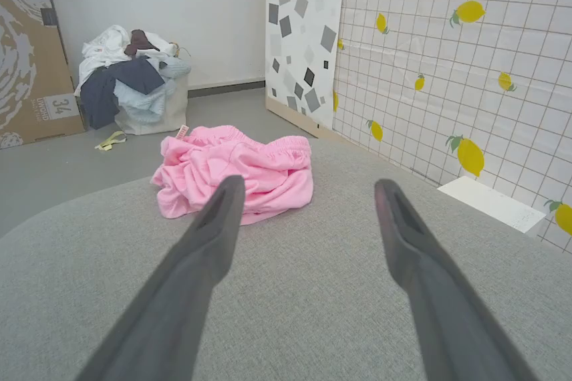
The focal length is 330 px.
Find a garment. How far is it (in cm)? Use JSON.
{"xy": [215, 152], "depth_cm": 34.9}
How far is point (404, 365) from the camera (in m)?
0.22
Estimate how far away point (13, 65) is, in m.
1.24
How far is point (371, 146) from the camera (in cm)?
118.4
